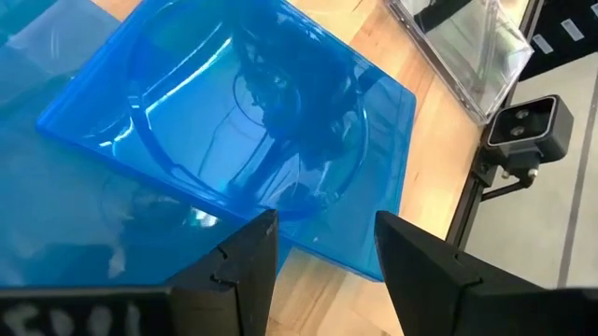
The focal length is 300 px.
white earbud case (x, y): Not in view.
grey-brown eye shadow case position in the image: Grey-brown eye shadow case not visible.
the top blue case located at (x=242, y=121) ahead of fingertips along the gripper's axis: 6 cm.
